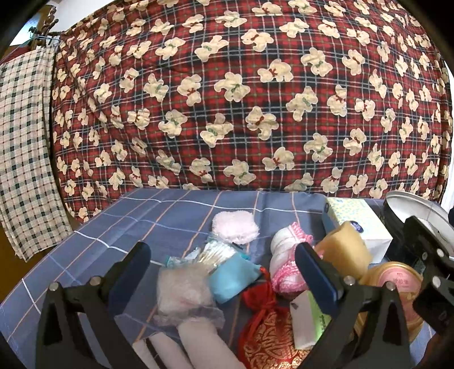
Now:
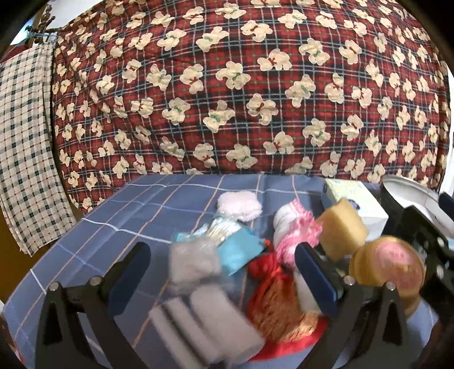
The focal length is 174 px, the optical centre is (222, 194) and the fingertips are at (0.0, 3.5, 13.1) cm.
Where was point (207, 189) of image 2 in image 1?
[203, 206]
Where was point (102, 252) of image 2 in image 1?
[92, 269]
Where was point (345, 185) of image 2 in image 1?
[347, 204]
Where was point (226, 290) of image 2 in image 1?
[215, 325]
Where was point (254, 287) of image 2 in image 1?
[247, 321]
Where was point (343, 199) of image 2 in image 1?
[346, 222]
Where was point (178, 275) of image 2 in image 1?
[167, 304]
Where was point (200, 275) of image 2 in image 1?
[190, 305]
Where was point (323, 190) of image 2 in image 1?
[325, 209]
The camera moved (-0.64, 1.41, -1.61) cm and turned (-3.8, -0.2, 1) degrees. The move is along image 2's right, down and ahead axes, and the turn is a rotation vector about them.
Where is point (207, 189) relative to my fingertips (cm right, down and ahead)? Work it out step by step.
In image 1: (203, 206)
Lens distortion: small
With the camera's turn undone = (203, 206) rotated by (3.8, 0.2, -1) degrees = (204, 195)
Disparity in y = 195 - 189 = 6 px, too small to triangulate
Estimated depth: about 39.2 cm
Right of the camera: about -3.2 cm
Down from the camera: about -1.2 cm
Offset = (right, down, depth) - fingertips = (-3.2, -1.2, 39.2) - (0.0, 3.5, 13.1) = (-3.2, -4.7, 26.1) cm
If I closed now, would that point be between the fingertips? no
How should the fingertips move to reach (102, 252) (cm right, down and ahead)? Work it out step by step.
In image 1: (92, 269)
Lens distortion: too large to triangulate
Estimated depth: about 21.7 cm
Right of the camera: about -19.1 cm
Down from the camera: about 9.3 cm
Offset = (right, down, depth) - fingertips = (-19.1, 9.3, 21.7) - (0.0, 3.5, 13.1) = (-19.1, 5.8, 8.6) cm
If I closed now, would that point be between the fingertips? no
